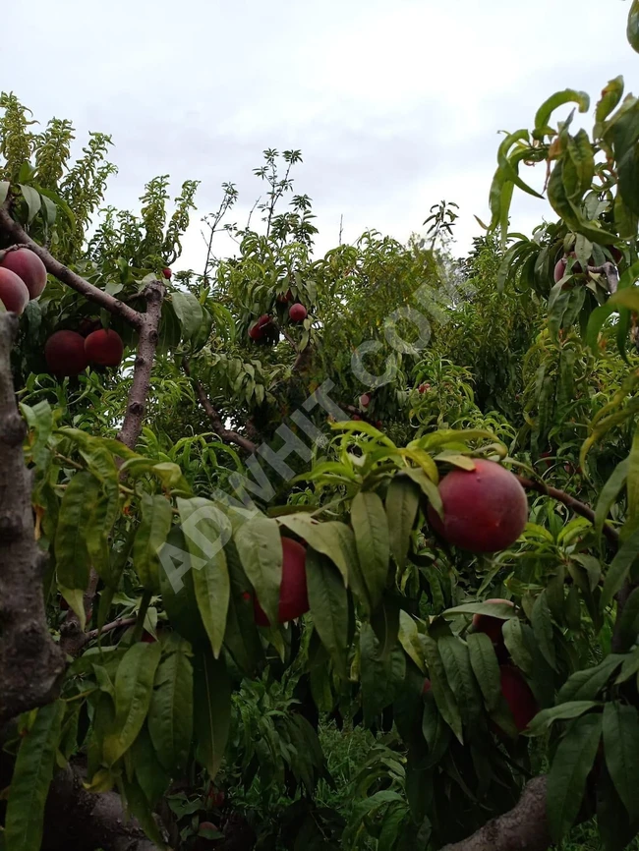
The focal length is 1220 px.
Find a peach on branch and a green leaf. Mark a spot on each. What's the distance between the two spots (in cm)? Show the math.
Peach on branch: at (481, 508), depth ≈ 103.3 cm
Green leaf: at (207, 564), depth ≈ 99.8 cm
Offset across the image ≈ 23.2 cm
Depth offset = 103.3 - 99.8 = 3.5 cm
Distance = √(offset across the image² + depth offset²) = √(23.2² + 3.5²) = 23.5 cm
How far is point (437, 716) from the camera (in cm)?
114.9
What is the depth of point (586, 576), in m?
1.130
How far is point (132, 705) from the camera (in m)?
1.022
